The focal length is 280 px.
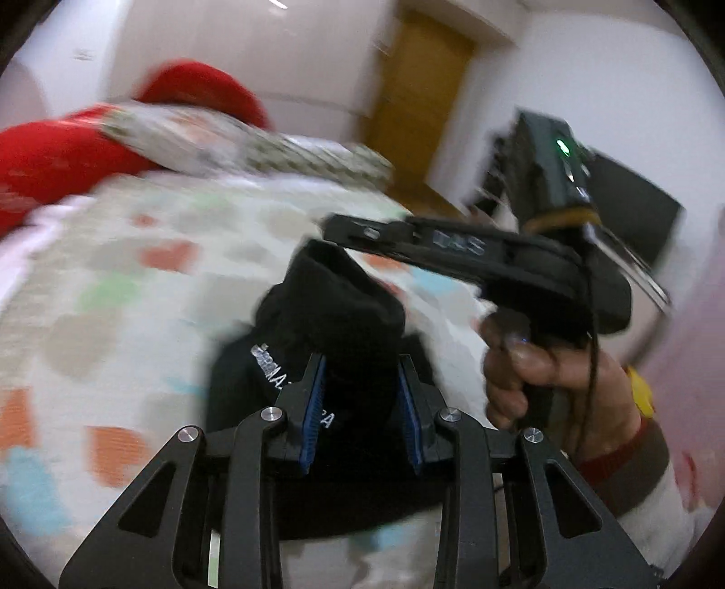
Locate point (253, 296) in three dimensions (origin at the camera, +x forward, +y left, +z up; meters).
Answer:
(0.309, 0.123, 0.001)

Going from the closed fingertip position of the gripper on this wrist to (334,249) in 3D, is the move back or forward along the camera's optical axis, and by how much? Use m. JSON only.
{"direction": "forward", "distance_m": 0.034}

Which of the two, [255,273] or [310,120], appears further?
[310,120]

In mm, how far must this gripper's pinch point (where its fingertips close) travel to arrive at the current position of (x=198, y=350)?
182

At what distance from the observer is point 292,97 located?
5.339ft

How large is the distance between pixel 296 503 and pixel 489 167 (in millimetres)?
2414

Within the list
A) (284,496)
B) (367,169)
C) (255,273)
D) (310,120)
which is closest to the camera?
(284,496)

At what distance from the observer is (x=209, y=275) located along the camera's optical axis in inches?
12.34

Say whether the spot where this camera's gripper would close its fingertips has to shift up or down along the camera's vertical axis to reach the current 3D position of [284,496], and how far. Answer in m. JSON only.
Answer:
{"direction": "down", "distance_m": 0.106}

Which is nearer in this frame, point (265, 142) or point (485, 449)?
point (485, 449)

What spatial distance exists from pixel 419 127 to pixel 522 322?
316.9 centimetres

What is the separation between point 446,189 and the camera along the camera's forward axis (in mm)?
2877

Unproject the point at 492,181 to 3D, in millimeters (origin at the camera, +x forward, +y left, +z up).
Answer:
(1928, -1072, 927)

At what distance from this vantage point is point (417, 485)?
0.607 ft

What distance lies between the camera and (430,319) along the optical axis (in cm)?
36.5

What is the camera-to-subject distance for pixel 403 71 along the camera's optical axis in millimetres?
2135

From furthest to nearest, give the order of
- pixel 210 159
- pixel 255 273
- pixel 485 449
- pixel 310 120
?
pixel 310 120 > pixel 210 159 > pixel 255 273 > pixel 485 449

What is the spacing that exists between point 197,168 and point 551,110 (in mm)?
2599

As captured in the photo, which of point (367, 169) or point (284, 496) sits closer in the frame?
point (284, 496)

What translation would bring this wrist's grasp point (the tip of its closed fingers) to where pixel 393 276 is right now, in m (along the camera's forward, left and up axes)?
(0.289, -0.052, 0.066)

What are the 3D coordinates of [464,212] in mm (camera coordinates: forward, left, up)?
(2284, -935, 751)

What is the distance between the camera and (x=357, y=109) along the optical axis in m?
2.339

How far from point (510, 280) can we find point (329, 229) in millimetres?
107

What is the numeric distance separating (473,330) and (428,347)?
0.099 metres

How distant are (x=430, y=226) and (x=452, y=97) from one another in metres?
3.384

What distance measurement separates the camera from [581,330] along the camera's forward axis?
3.84 inches

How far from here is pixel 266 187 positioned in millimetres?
583
